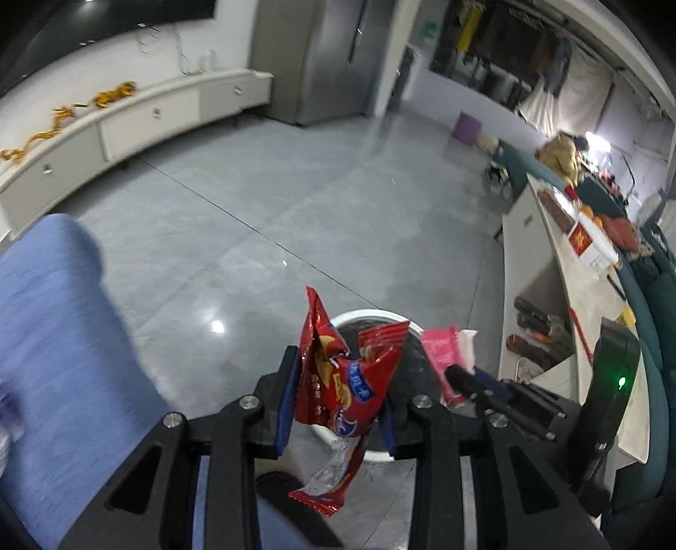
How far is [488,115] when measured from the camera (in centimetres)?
241.3

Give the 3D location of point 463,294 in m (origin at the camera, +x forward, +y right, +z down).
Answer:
(0.898, 0.489, 0.037)

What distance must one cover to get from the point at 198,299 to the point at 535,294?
1039mm

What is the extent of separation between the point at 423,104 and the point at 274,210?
3.214 meters

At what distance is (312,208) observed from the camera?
3.311ft

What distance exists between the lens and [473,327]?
815 millimetres

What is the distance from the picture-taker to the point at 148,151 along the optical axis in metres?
1.091

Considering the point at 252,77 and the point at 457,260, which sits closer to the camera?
the point at 457,260

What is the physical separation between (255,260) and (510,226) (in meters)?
1.091

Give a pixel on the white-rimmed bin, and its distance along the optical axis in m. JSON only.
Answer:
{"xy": [372, 315], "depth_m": 0.435}

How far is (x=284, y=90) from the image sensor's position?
4.516ft

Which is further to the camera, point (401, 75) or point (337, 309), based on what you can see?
point (401, 75)

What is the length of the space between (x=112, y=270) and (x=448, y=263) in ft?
4.166

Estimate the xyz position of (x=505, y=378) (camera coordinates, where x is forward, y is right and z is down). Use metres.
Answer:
(0.529, 0.441, 0.238)

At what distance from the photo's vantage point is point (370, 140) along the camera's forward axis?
164.9 cm

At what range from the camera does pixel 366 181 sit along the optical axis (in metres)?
1.241

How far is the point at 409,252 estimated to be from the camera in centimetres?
97.0

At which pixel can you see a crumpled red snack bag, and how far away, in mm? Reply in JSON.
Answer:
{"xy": [344, 381], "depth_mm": 83}

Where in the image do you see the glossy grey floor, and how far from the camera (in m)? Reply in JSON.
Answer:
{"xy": [254, 203], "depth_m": 0.958}
